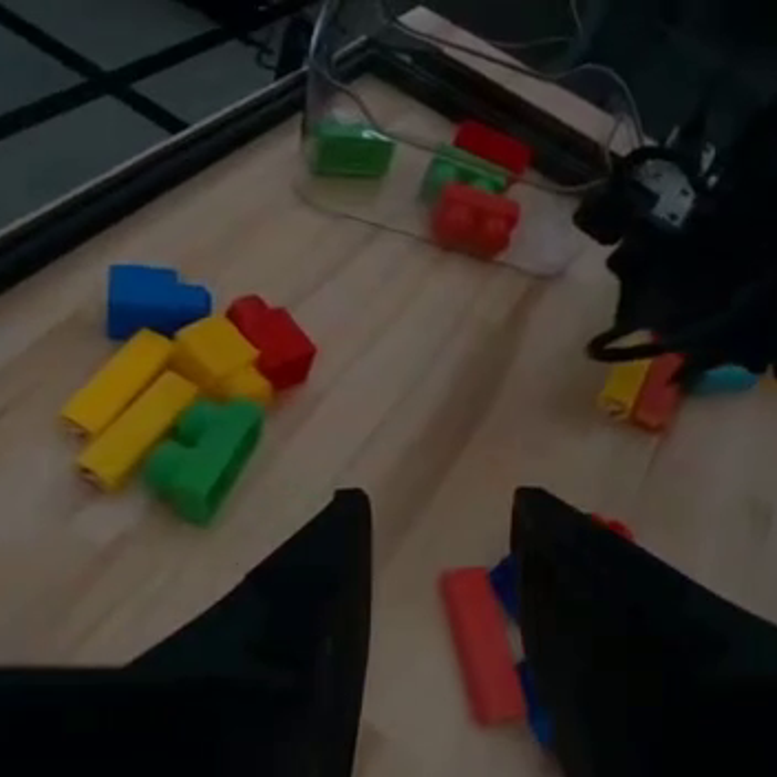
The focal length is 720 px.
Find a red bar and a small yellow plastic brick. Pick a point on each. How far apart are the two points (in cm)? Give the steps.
Red bar: pixel (471, 599), depth ≈ 37.4 cm
Small yellow plastic brick: pixel (111, 455), depth ≈ 36.1 cm
Offset across the image ≈ 19.9 cm
Depth offset = 37.4 - 36.1 = 1.3 cm
Distance = √(offset across the image² + depth offset²) = √(19.9² + 1.3²) = 19.9 cm
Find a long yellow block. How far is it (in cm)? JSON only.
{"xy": [628, 378], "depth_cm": 51.7}
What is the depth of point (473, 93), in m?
0.696
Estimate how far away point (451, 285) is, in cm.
54.2
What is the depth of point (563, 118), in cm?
73.9
